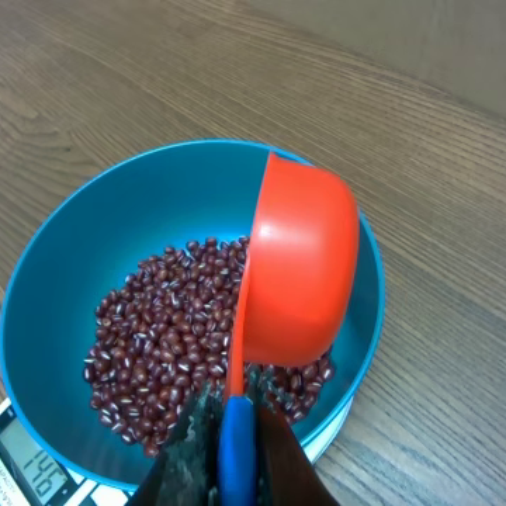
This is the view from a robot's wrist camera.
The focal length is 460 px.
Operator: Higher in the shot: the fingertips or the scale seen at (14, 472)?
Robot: The fingertips are higher in the shot.
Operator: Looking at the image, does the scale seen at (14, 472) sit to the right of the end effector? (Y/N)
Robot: N.
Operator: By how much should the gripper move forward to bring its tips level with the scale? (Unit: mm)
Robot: 102 mm in the pointing direction.
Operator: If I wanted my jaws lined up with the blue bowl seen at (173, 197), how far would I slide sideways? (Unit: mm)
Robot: About 43 mm to the left.
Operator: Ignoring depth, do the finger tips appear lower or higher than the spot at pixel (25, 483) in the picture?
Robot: In the picture, the finger tips appear higher than the spot at pixel (25, 483).
